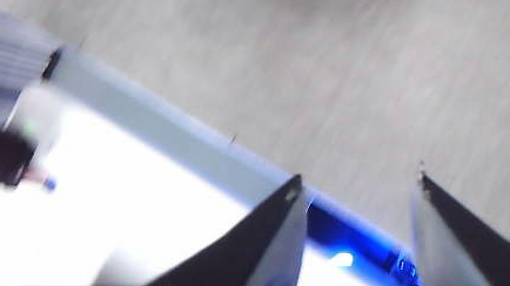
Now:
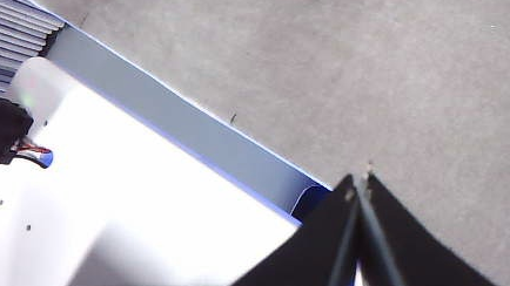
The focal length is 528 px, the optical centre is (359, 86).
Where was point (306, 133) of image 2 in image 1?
[306, 153]
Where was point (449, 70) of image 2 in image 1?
[448, 85]
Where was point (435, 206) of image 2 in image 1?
hidden
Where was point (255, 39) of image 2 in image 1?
[251, 60]
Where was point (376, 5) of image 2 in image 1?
[371, 21]
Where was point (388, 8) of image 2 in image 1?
[383, 24]
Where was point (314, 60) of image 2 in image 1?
[311, 79]
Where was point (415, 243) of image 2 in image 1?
on the gripper
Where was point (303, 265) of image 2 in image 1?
on the gripper
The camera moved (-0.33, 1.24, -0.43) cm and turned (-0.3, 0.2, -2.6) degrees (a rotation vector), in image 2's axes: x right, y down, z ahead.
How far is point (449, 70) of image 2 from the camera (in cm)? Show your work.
In image 1: (448, 85)
Lens distortion: small
Corrected for the turn = (448, 85) rotated by (0.3, -0.2, 2.6) degrees = (446, 86)
Disparity in y = 86 − 70 = 16 px
Pixels from centre = 86 − 86 = 0 px
Depth = (focal length × move down − pixels from centre × move ahead) / disparity = (528 × 1.24 − 0 × (-0.43)) / 16 = (654.72 − 0) / 16 = 654.72 / 16 = 40.9 cm
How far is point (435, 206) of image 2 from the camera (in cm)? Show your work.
In image 1: hidden, so can't triangulate
Estimated depth ≈ 39.2 cm
